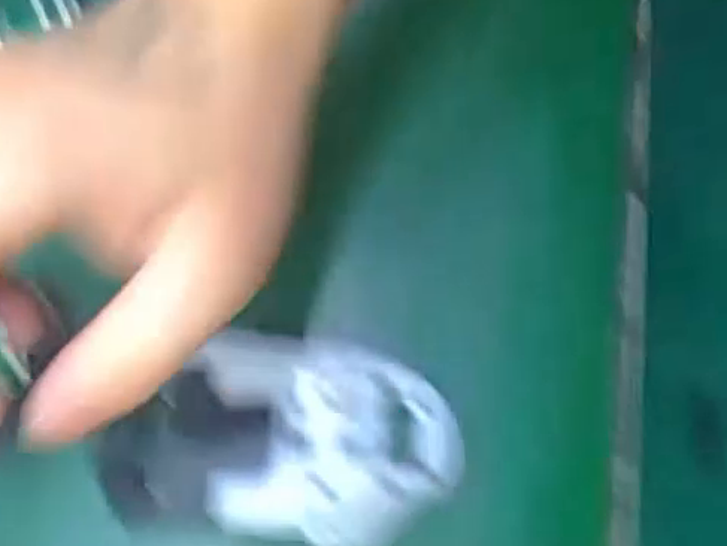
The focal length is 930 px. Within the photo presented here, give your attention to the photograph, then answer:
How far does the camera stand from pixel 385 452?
0.294 metres

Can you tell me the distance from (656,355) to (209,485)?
164mm

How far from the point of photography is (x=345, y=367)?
0.302m

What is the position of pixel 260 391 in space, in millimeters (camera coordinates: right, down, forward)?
(-33, 38, 288)

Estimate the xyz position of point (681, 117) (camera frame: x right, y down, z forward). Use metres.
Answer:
(0.115, -0.056, 0.366)

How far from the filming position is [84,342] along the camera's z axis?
20.3 cm

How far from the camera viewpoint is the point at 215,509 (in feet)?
0.901

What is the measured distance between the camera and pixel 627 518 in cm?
31.7

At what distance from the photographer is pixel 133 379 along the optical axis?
0.203m

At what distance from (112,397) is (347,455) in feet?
0.332

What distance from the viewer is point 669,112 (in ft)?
1.202

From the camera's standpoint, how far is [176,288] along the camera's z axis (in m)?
0.199

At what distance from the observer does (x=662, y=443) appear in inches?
12.80

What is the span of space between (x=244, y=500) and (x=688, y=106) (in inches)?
8.68

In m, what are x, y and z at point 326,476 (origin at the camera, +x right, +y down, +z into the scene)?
(-0.012, 0.063, 0.283)
